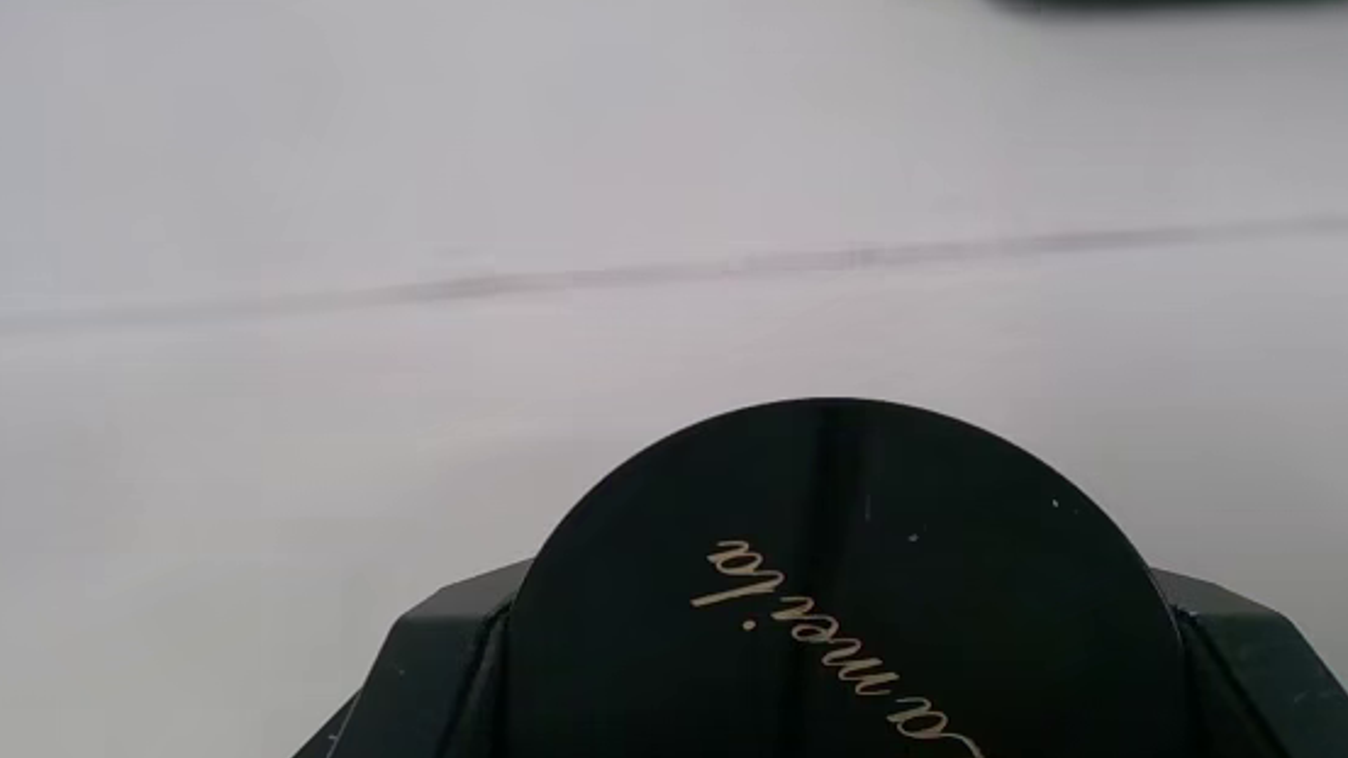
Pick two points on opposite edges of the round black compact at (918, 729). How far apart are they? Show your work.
Real size ≈ 4.8 cm
Edges: (508, 729), (1188, 729)
Size in the image = 1188 - 508 = 680 px
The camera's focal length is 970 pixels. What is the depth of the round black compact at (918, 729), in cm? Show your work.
Distance from the camera = focal length * real size / size in the image = 970 * 4.8 / 680 = 6.8 cm
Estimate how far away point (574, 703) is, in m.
0.07
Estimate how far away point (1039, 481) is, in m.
0.08
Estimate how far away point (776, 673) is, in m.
0.07
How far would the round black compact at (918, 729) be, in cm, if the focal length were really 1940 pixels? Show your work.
Distance from the camera = focal length * real size / size in the image = 1940 * 4.8 / 680 = 13.7 cm
